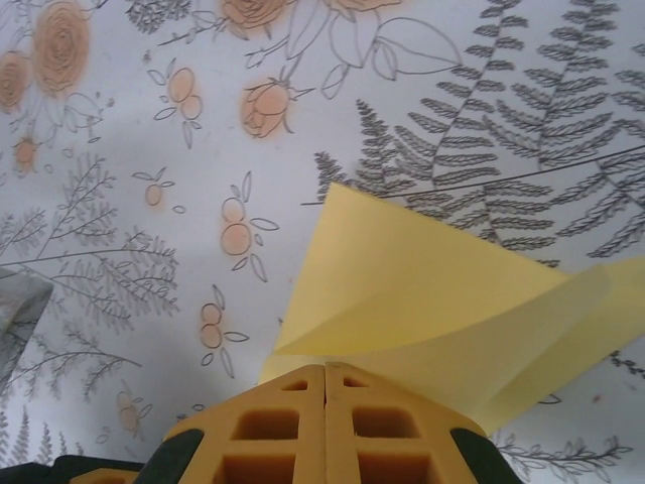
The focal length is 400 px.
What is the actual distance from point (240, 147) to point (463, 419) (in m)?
0.105

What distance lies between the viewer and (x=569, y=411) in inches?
3.72

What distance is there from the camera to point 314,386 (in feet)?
0.260

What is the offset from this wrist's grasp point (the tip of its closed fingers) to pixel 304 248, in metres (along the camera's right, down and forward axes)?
(-0.006, -0.032, 0.031)

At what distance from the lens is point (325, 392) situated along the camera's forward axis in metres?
0.076

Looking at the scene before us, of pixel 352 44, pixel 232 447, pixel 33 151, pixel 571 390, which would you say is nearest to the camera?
pixel 232 447

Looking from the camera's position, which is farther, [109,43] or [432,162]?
[109,43]

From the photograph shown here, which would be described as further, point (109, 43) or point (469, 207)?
point (109, 43)

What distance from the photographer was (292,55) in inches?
4.88

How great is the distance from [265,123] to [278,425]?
0.092 metres

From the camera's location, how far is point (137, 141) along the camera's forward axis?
156mm

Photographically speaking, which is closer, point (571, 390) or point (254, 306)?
point (571, 390)

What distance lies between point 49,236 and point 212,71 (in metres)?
0.115

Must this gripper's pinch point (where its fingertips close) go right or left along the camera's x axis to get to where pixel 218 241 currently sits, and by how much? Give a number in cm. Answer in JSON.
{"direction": "left", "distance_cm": 3.8}

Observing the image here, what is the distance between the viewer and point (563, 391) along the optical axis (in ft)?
0.311

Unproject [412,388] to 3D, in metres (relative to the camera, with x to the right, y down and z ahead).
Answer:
(0.019, 0.031, 0.084)

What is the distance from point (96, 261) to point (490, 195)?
6.22 inches

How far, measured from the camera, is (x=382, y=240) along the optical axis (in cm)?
11.2

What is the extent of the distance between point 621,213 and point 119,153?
0.555 ft

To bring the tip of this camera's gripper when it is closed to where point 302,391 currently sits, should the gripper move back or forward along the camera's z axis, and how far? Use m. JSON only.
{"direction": "back", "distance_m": 0.017}

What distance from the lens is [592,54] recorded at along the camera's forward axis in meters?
0.090

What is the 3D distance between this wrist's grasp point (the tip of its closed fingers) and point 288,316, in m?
0.038

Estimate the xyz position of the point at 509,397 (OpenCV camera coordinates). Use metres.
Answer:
(0.047, 0.039, 0.099)

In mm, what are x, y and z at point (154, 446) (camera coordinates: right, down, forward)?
(-68, 83, 159)

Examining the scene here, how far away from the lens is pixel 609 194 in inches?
3.52

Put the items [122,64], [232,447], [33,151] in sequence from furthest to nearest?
[33,151] > [122,64] > [232,447]
